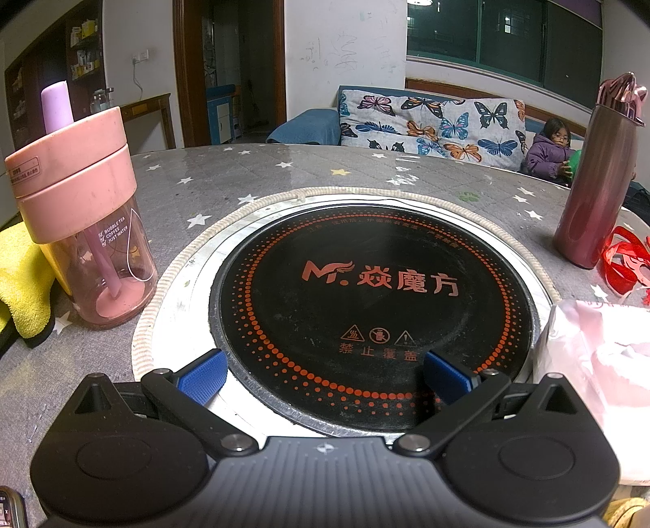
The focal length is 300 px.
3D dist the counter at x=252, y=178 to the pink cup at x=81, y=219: 26.2 cm.
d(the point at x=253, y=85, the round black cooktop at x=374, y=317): 430.1 cm.
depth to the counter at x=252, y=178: 35.9 cm.
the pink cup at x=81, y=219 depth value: 11.8 cm.
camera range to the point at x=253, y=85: 339.6 cm.
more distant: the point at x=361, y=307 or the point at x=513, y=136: The point at x=513, y=136.
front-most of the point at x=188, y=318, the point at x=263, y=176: The point at x=188, y=318.
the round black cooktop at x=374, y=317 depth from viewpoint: 18.5 cm.
